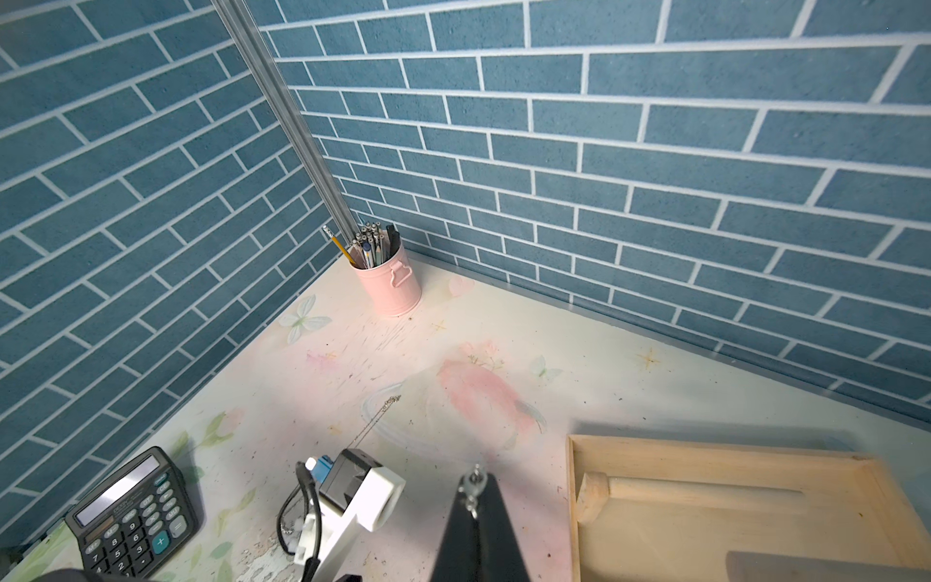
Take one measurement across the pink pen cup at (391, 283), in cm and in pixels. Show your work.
Actual span: about 8.4 cm
Endpoints: (369, 295), (413, 272)
Span in the image = sqrt((413 - 369)^2 + (295 - 272)^2) = 50 px
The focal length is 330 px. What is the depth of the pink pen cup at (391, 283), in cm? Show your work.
Depth = focal length * actual span / span in the image = 330 * 8.4 / 50 = 55.4 cm
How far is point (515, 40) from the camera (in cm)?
34.2
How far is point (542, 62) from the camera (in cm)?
34.2
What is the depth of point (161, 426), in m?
0.598
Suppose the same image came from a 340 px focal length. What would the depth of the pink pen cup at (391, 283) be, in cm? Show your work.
Depth = focal length * actual span / span in the image = 340 * 8.4 / 50 = 57.1 cm
